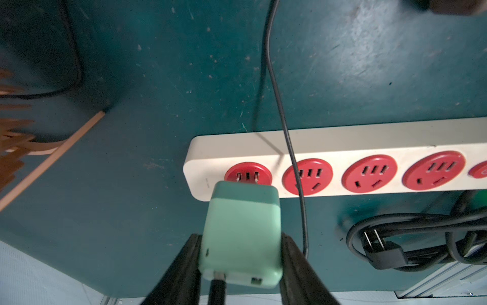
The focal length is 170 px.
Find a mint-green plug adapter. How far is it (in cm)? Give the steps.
Pixel: (241, 242)
Edges: (203, 229), (280, 238)
Apparent size = √((280 - 203)² + (238 - 229)²) = 78 px
True size ≈ 3.9 cm
Distance from the camera = focal length × true size / apparent size = 170 × 3.9 / 78 = 8.5 cm
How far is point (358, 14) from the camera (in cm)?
9.4
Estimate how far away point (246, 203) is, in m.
0.095
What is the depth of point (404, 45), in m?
0.103
